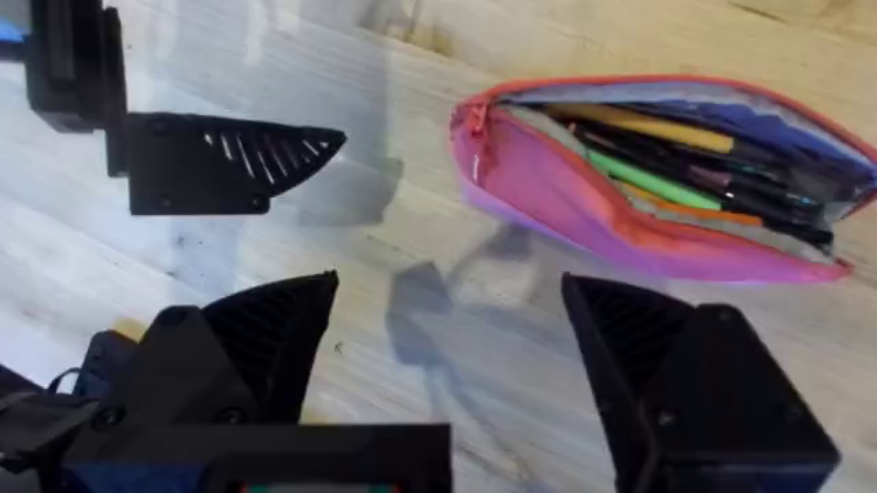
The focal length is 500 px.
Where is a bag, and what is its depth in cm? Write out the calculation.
Location: (617, 206)
Edge pixels: (654, 274), (669, 75)
Span in the image = sqrt((669 - 654)^2 + (274 - 75)^2) = 200 px
Real span: about 10.5 cm
Distance = focal length * real span / span in the image = 500 * 10.5 / 200 = 26.2 cm
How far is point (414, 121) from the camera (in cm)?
35.6
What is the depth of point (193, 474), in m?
0.099
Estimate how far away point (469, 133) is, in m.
0.274
